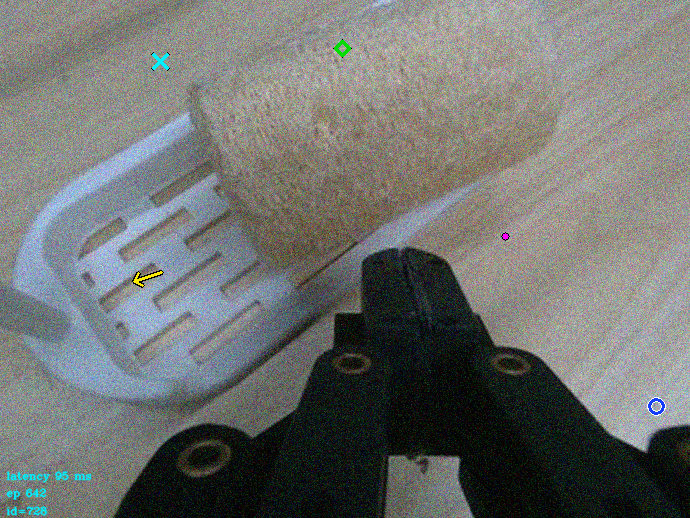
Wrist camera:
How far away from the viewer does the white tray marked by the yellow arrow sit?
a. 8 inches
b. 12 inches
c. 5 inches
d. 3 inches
c.

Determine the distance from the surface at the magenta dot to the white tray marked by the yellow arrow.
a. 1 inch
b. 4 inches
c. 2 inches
b.

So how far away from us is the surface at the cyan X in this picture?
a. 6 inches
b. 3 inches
a.

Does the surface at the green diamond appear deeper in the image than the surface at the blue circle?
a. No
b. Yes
a.

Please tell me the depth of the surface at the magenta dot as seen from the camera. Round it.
5 inches

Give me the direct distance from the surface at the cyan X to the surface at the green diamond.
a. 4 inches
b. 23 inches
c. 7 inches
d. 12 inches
a.

